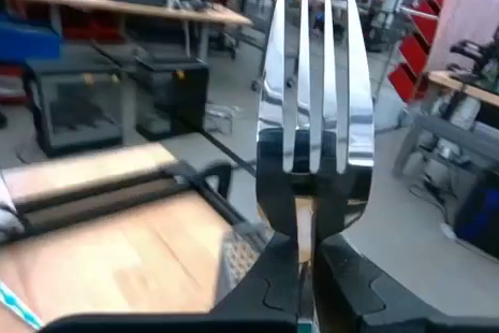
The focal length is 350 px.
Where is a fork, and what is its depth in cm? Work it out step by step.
Location: (316, 148)
Endpoints: (257, 182), (370, 182)
Apparent span = 370 - 257 = 113 px
Physical span ≈ 2.9 cm
Distance from the camera = focal length · physical span / apparent span = 350 · 2.9 / 113 = 9.0 cm
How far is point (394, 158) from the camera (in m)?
3.020
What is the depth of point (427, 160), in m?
2.889
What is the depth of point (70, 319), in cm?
3.4
